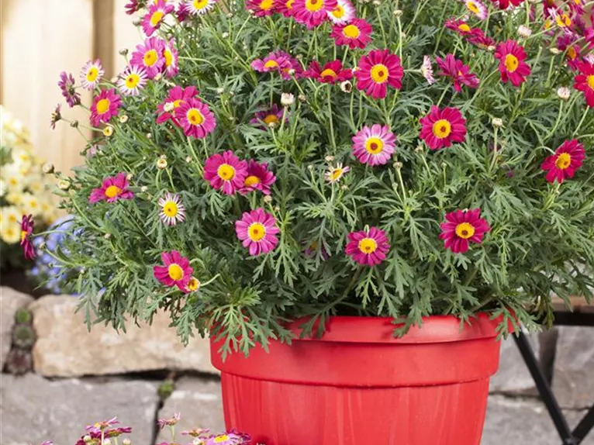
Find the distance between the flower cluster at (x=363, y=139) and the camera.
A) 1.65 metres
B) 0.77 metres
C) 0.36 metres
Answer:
A) 1.65 metres
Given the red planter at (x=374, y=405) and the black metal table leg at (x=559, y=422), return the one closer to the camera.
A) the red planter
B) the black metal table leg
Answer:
A) the red planter
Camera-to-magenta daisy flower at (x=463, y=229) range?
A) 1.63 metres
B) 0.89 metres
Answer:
A) 1.63 metres
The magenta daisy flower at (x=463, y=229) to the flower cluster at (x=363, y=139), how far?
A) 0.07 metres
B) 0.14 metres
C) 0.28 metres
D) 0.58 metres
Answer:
B) 0.14 metres
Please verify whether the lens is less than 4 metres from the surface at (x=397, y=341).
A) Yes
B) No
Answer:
A) Yes
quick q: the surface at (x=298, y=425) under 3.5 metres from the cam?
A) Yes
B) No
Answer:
A) Yes
